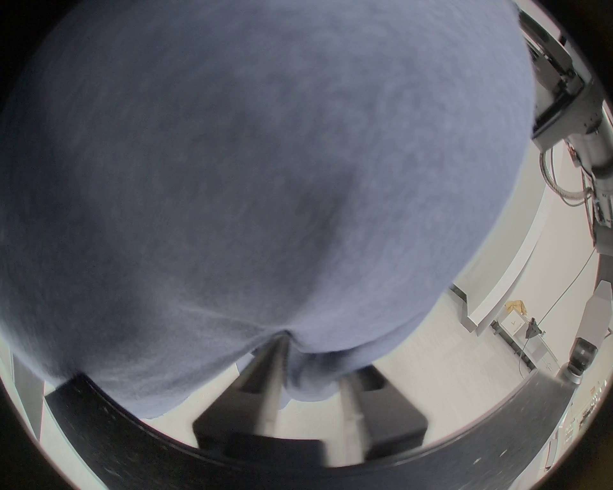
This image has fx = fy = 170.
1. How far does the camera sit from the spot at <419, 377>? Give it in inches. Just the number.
20.4
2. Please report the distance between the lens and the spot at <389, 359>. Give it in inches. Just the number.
22.8
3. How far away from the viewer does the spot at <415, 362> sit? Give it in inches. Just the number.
23.4
